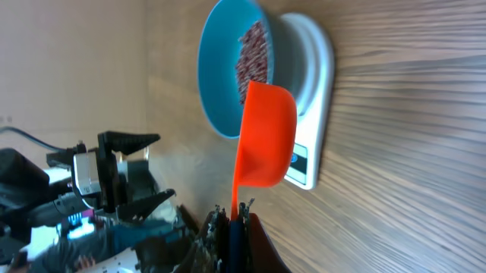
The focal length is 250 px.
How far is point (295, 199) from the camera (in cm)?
36.4
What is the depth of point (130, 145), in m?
0.400
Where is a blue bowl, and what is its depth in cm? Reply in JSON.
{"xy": [235, 14], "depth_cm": 31.7}
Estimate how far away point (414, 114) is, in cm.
22.6
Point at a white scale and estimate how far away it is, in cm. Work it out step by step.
Location: (313, 95)
Edges: (306, 16), (311, 188)
Span in pixels = sqrt((311 - 306)^2 + (188 - 16)^2) = 172 px
Actual span ≈ 21.3 cm
Distance from the camera = focal length * actual span / span in pixels = 250 * 21.3 / 172 = 31.0 cm
